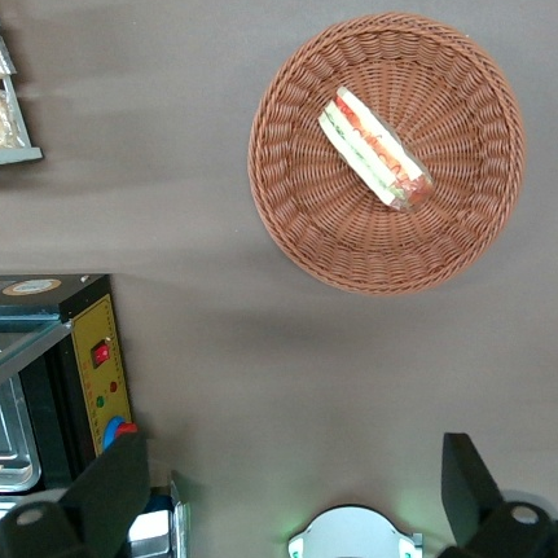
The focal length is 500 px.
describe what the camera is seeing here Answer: A wrapped sandwich sits in a round woven basket on a grey surface, with a black and yellow oven-like appliance at the left and dark gripper fingers at the bottom.
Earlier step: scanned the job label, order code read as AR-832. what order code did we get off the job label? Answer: AR-832
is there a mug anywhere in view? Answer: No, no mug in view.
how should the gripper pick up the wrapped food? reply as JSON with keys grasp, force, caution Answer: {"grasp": "close the fingers across its narrow width near the middle", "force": "light", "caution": "it looks soft, so avoid squeezing hard"}
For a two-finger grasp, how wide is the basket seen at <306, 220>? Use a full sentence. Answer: The real width of the basket seen at <306, 220> is roughly 0.291 metres.
